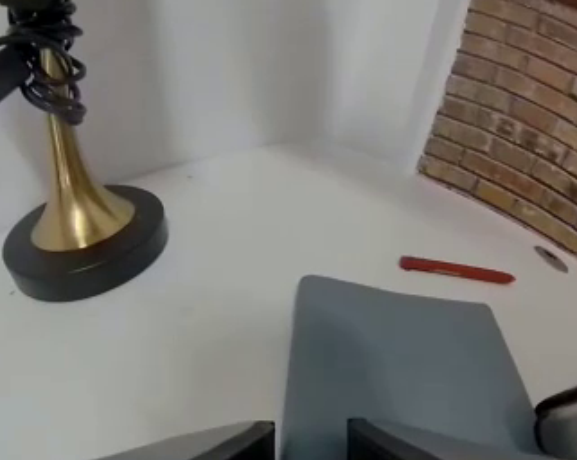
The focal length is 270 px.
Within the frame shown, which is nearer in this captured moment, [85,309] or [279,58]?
[85,309]

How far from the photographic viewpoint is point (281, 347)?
147 millimetres

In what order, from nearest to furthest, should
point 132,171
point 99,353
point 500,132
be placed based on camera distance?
point 99,353, point 132,171, point 500,132

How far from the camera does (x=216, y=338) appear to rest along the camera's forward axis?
147 mm

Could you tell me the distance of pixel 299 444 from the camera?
4.02 inches

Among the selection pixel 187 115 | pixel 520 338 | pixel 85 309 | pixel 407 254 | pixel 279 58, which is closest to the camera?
pixel 85 309

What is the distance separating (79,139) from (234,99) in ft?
0.724

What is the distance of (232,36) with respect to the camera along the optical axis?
1.125ft

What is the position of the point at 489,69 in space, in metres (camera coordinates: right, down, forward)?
(0.520, -0.457, 0.582)

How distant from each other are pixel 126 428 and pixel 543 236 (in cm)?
96.2

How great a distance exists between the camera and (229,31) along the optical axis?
33.5 cm

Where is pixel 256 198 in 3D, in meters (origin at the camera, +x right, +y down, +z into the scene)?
(-0.036, -0.035, 0.305)

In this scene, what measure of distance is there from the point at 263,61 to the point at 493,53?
63.2 cm

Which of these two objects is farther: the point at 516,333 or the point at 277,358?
the point at 516,333

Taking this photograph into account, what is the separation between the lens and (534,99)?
0.531 metres

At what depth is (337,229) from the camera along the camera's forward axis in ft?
0.897

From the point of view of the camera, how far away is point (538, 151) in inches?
22.08

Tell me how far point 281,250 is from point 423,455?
0.185m

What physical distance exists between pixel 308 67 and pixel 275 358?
51.9cm

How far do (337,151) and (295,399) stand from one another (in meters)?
0.497

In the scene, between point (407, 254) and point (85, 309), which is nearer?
point (85, 309)

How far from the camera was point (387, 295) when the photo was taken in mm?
186

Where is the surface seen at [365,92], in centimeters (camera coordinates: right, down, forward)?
(17.8, -33.5, 61.7)
